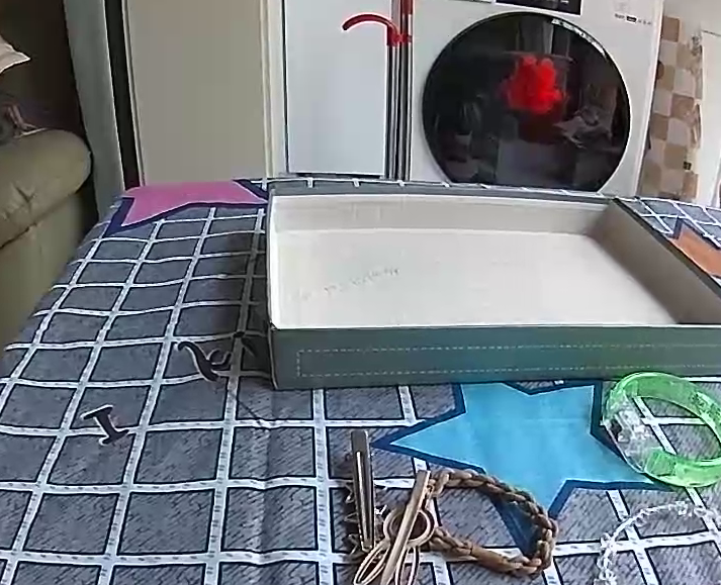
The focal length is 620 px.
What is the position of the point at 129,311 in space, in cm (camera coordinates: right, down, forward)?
(-14.8, 0.9, 38.5)

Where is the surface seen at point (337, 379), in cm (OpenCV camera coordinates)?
(-1.1, 4.3, 30.8)

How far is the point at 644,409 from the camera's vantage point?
307 millimetres

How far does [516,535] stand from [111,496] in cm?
17.1

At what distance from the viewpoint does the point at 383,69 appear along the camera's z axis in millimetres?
1383

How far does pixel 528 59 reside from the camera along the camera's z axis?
132.0cm

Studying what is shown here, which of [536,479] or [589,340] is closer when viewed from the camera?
[536,479]

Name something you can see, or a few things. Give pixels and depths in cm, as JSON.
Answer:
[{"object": "tray", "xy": [507, 350], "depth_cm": 31.1}]

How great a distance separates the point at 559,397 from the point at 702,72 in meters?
1.458

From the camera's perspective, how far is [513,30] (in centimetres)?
129.4

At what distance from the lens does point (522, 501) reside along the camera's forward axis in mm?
239

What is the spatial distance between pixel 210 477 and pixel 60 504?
0.226 feet

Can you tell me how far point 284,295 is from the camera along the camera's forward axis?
1.283 ft

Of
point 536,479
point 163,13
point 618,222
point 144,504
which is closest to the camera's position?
point 144,504

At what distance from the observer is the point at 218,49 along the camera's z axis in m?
1.066

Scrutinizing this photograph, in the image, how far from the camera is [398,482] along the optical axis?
0.834 feet

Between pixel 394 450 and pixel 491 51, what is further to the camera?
pixel 491 51

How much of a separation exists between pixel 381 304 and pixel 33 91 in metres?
1.145
